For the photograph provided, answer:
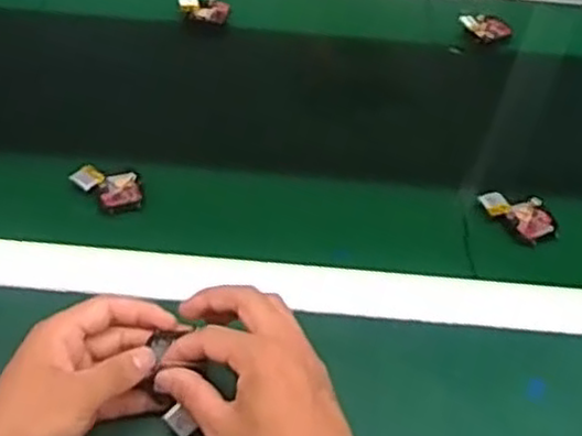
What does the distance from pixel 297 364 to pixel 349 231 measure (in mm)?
174

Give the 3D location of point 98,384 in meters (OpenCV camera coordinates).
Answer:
(-0.111, 0.095, 0.448)

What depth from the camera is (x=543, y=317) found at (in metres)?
0.57

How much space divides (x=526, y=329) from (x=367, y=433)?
5.74 inches

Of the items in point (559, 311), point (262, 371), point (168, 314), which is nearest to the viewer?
point (262, 371)

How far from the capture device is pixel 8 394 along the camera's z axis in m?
0.44

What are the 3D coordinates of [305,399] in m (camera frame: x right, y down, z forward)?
(0.007, 0.098, 0.431)

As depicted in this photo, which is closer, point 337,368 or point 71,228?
point 337,368

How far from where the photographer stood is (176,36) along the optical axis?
30.94 inches

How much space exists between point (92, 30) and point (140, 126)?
4.43 inches

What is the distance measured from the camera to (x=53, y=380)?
1.429 ft

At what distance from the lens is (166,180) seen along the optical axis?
2.031 feet

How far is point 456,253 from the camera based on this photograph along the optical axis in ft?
1.99

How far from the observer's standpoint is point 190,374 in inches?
18.18

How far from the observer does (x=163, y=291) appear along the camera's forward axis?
1.889 feet

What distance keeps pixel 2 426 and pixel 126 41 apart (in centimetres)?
47.5

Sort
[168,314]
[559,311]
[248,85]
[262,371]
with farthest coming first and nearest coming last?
1. [248,85]
2. [559,311]
3. [168,314]
4. [262,371]

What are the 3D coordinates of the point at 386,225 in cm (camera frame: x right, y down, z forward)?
(7.2, 0.5, 59.7)

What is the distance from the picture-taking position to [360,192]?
0.60m

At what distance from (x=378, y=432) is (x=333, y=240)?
0.493ft

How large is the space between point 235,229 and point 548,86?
50.6 centimetres

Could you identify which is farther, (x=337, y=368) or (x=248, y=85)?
(x=248, y=85)
